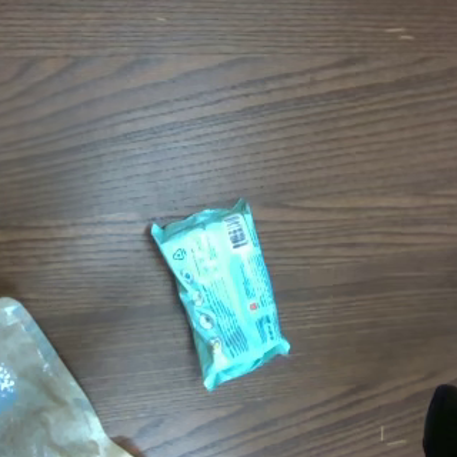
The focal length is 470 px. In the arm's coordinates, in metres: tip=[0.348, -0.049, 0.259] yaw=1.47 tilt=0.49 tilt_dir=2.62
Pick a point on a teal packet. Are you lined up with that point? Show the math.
Teal packet: at (222, 292)
Where the gripper would land: (100, 286)
Gap right in the image ≈ 0.089 m
Gap up in the image ≈ -0.002 m
Image right, in the arm's axes = (cos(yaw), sin(yaw)) = (cos(1.47), sin(1.47)) = (0.101, 0.995)
Image up, in the arm's axes = (-sin(yaw), cos(yaw)) = (-0.995, 0.101)
Move = gap right · image right + gap up · image up = 0.089 · (0.101, 0.995) + (-0.002) · (-0.995, 0.101) = (0.011, 0.088) m
New position = tip + move = (0.348, -0.049) + (0.011, 0.088) = (0.359, 0.039) m
Distance to move = √(0.011² + 0.088²) = 0.089 m
Lined up (within 0.02 m)? 0.089 ≥ 0.02, so no
